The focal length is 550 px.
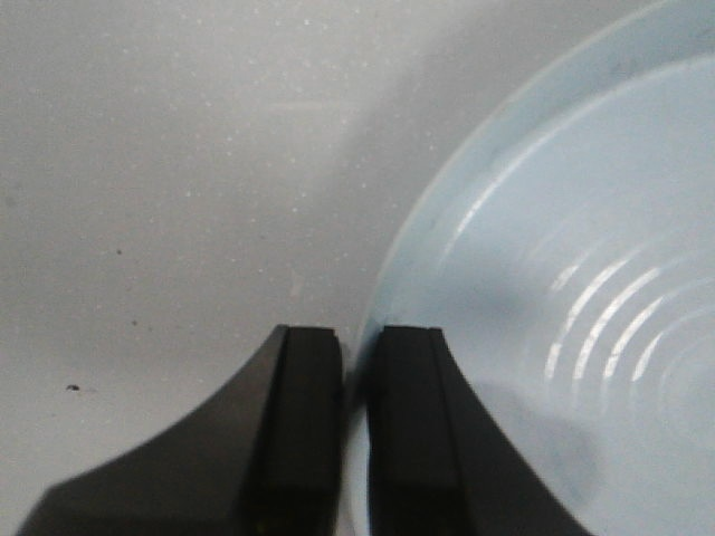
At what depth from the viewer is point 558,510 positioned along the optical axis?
0.068m

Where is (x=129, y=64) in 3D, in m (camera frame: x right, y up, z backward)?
(-0.052, 0.040, -0.125)

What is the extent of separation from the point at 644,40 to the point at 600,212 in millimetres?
38

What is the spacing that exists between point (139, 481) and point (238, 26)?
9.6 centimetres

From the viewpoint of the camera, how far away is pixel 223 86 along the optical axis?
0.125 metres

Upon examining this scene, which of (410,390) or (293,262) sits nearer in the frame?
(410,390)

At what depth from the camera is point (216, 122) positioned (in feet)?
0.416

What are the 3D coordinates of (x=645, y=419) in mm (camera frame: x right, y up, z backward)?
(69, -43, -134)

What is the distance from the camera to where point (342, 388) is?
0.093 meters

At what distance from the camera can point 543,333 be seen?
0.132 meters

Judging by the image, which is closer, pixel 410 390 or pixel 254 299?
pixel 410 390

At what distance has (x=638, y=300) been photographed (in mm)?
129

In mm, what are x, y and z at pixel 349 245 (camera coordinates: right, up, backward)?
(-2, 0, -132)

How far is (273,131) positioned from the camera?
127 millimetres

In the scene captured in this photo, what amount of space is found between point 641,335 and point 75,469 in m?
0.145

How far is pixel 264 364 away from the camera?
3.78 inches

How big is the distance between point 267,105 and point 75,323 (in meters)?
0.071

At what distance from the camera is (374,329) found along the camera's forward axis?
0.436 ft

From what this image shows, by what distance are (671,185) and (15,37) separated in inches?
5.97

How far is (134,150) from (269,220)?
35 millimetres
